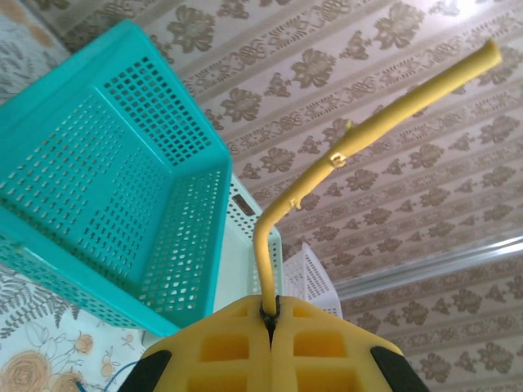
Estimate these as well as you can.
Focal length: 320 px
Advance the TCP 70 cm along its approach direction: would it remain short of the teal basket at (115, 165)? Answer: No
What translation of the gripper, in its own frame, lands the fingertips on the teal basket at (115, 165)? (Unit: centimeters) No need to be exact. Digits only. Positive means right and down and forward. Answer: [-21, 8, 35]
